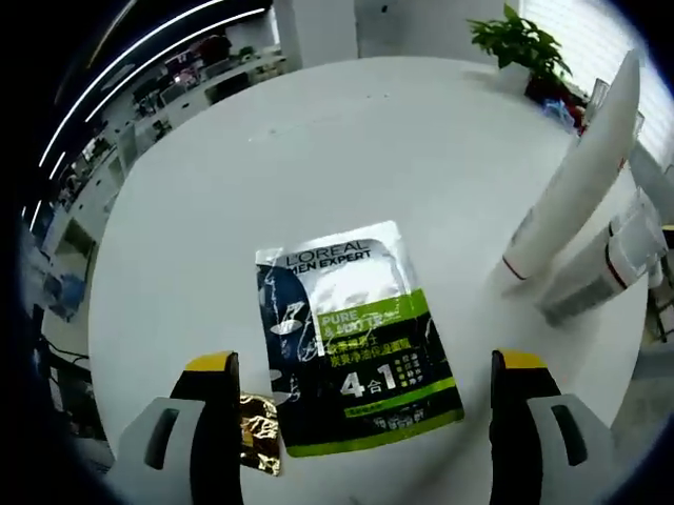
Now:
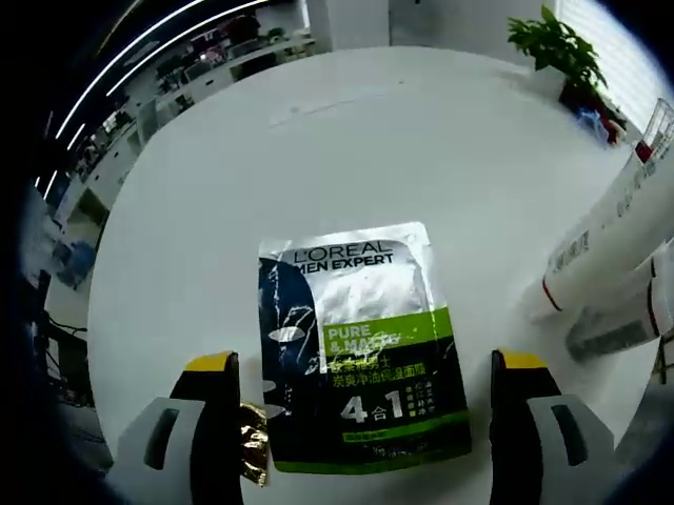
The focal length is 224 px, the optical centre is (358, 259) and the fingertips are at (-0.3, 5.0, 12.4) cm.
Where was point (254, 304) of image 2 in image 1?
[254, 305]
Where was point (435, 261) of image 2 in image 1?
[407, 252]
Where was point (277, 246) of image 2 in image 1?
[270, 253]
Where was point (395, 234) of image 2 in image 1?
[371, 233]
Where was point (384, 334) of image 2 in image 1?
[370, 317]
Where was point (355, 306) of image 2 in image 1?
[343, 296]
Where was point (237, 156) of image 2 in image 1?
[224, 176]
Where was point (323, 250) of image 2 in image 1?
[311, 253]
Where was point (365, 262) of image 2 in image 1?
[348, 259]
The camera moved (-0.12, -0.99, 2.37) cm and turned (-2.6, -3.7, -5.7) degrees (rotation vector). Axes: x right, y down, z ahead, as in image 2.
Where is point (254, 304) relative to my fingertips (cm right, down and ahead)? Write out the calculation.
Match in image 1: (254, 305)
Lens distortion: small
Corrected for the turn = (254, 305) rotated by (2.6, 3.7, 5.7) degrees = (268, 284)
Disparity in y = 284 − 304 = -20 px
Pixels from centre = 284 − 259 = 25 px
Depth = (focal length × move down − pixels from centre × move ahead) / disparity = (224 × (-0.99) − 25 × 2.37) / (-20) = (-221.76 − 59.25) / (-20) = -281.01 / (-20) = 14.1 cm
Right of the camera ≈ -7.3 cm
Down from the camera ≈ 3.1 cm
From the fingertips = (right, down, depth) − fingertips = (-7.3, 3.1, 14.1) − (-0.3, 5.0, 12.4) = (-7.0, -1.9, 1.7) cm
Is that point where the fingertips would close? no
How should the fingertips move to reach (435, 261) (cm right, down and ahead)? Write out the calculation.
Match in image 1: (407, 252)
Lens distortion: small
Corrected for the turn = (407, 252) rotated by (2.6, 3.7, 5.7) degrees = (423, 247)
Disparity in y = 247 − 261 = -14 px
Pixels from centre = 247 − 259 = -12 px
Depth = (focal length × move down − pixels from centre × move ahead) / disparity = (224 × (-0.99) − (-12) × 2.37) / (-14) = (-221.76 − (-28.44)) / (-14) = -193.32 / (-14) = 13.8 cm
Right of the camera ≈ 5.0 cm
Down from the camera ≈ 0.1 cm
From the fingertips = (right, down, depth) − fingertips = (5.0, 0.1, 13.8) − (-0.3, 5.0, 12.4) = (5.3, -4.9, 1.4) cm
Is that point where the fingertips would close? no
